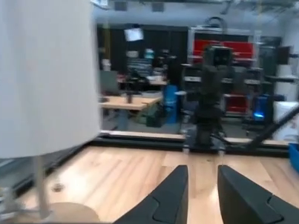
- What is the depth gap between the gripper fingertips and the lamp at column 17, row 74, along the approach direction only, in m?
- Approx. 0.117m.
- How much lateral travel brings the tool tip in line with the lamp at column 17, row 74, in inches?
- Around 6.1in to the left.
